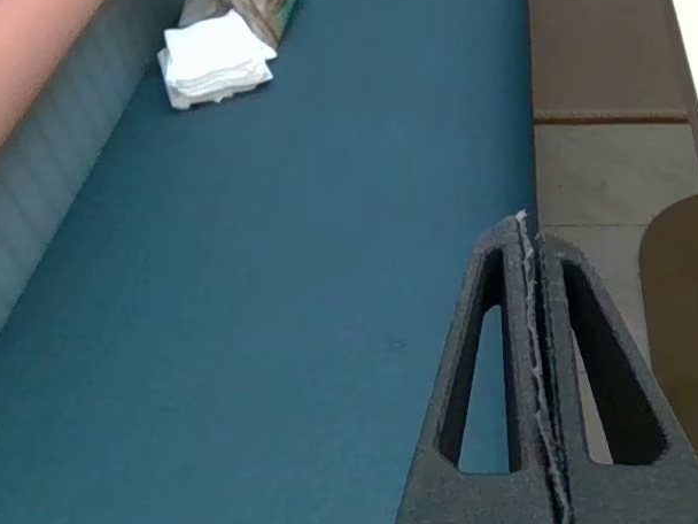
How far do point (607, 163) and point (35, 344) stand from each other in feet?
3.728

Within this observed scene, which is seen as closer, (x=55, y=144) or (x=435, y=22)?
(x=55, y=144)

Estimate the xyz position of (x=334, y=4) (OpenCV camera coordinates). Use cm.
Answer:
(-1.7, -38.1, 112.5)

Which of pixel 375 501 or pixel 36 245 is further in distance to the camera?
pixel 36 245

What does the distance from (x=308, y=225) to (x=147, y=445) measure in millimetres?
275

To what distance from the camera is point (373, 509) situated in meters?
0.568

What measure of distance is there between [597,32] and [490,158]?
2.543 feet

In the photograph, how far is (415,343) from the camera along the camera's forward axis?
2.205 feet

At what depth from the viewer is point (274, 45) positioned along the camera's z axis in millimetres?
1042

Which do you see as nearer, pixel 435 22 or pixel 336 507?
pixel 336 507

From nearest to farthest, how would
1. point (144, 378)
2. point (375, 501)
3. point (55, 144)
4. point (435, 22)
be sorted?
1. point (375, 501)
2. point (144, 378)
3. point (55, 144)
4. point (435, 22)

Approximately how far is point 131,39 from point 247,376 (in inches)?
21.87

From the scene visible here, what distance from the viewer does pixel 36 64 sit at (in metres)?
0.758

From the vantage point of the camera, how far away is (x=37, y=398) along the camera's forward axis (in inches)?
27.57

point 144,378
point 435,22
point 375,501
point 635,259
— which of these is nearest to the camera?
point 375,501

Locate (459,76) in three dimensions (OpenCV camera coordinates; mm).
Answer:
(144, -237, 950)

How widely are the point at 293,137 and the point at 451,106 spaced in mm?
195

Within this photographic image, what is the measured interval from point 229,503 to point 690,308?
2.829 feet

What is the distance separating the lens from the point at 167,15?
1.110 meters

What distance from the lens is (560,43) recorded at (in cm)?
147.3

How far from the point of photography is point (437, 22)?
1.047 metres

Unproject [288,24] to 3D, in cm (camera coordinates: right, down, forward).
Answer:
(-8.2, -33.9, 109.7)

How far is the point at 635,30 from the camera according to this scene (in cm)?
142.0
